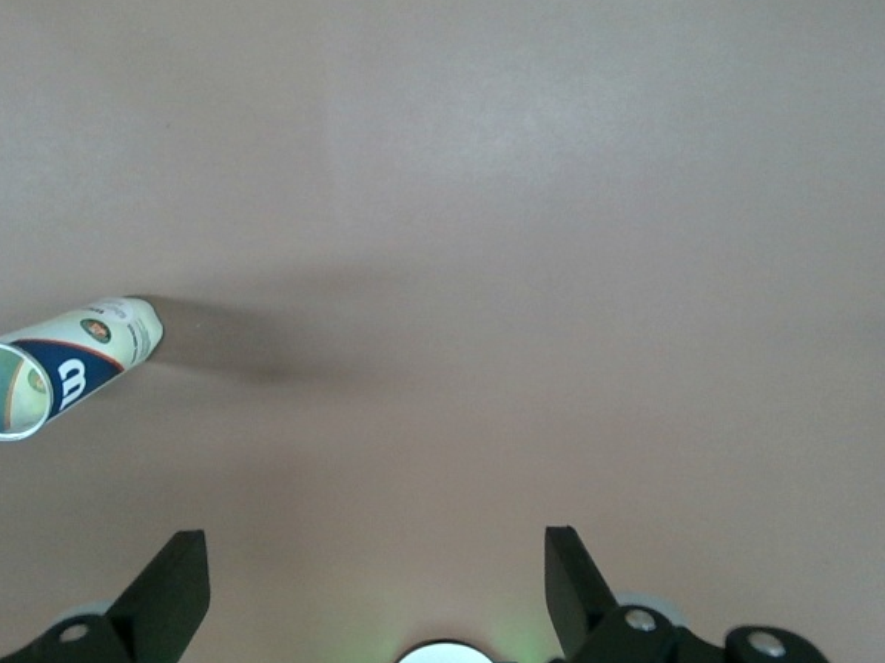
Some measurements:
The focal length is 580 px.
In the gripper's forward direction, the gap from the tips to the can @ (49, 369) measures 259 mm.
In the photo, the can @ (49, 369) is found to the left of the gripper.
